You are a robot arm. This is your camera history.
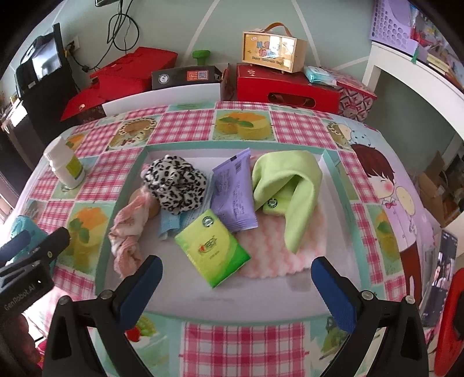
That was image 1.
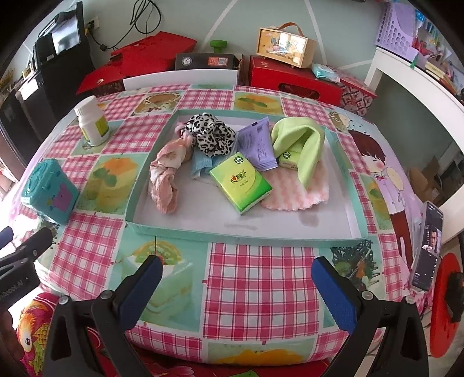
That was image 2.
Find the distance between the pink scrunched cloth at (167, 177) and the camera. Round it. 19 cm
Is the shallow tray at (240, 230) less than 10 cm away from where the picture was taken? no
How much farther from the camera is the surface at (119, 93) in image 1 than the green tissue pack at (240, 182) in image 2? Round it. 19 cm
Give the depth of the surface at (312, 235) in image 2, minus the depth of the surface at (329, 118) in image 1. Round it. -16 cm
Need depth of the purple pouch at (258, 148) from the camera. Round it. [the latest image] 23 cm
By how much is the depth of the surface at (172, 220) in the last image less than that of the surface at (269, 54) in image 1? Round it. 22 cm
